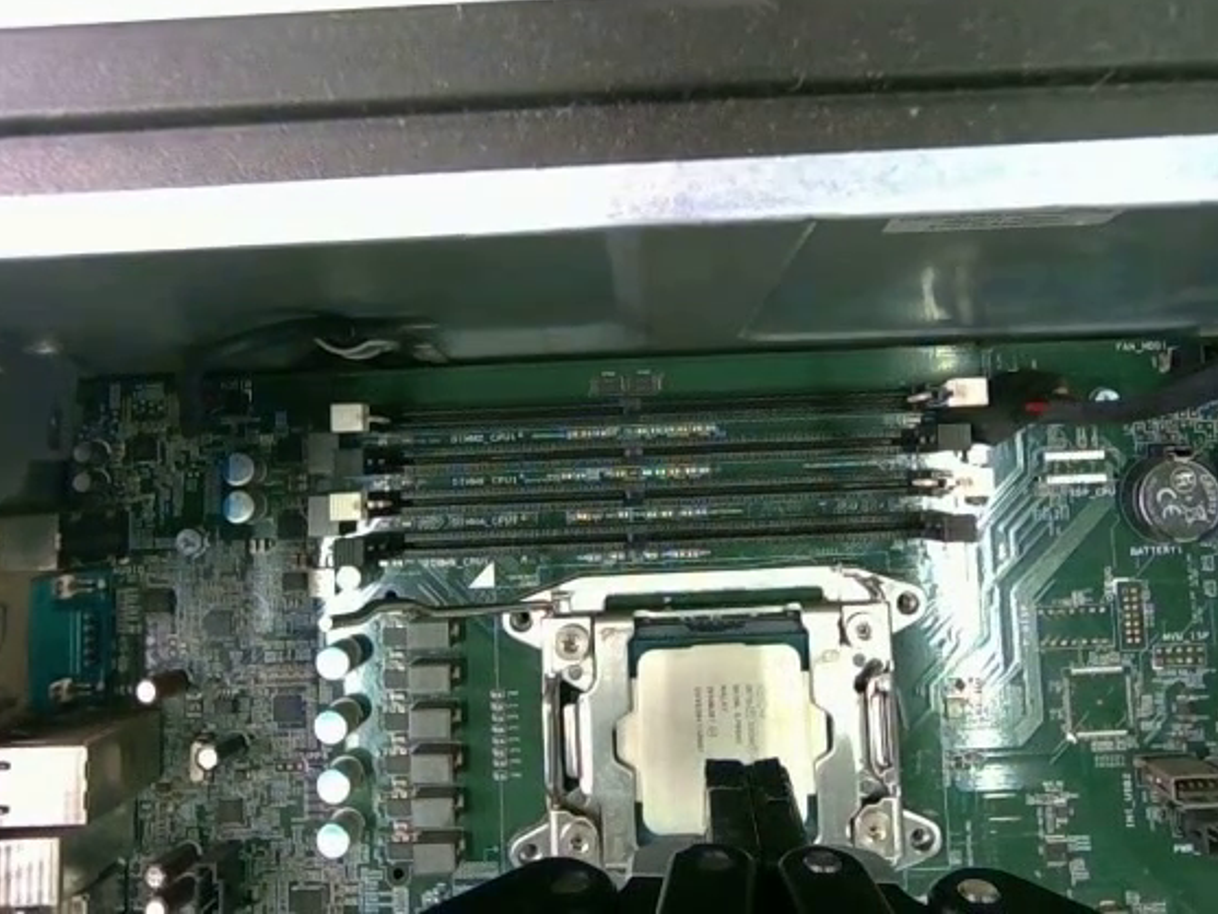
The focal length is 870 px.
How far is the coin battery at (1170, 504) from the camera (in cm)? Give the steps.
Real span ≈ 2.1 cm
Opposite edges: (1170, 453), (1170, 541)
Apparent span = 541 − 453 = 88 px
Distance from the camera = focal length × real span / apparent span = 870 × 2.1 / 88 = 20.8 cm
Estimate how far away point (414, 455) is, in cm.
21.2
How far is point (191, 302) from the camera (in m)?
0.15
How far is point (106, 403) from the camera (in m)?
0.22
